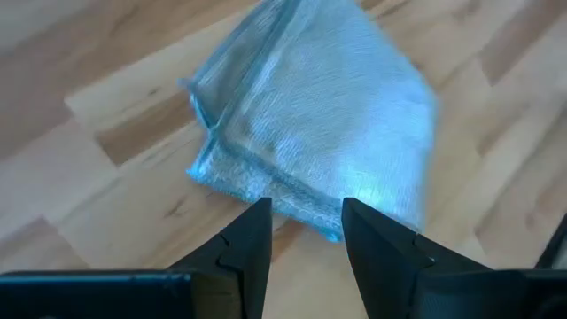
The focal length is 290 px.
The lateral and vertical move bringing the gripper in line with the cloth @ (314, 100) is 0.9 cm right and 2.8 cm up.
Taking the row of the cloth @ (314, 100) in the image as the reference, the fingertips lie below it.
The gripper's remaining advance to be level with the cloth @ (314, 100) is 10.3 cm.
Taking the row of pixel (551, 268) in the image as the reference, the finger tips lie above it.
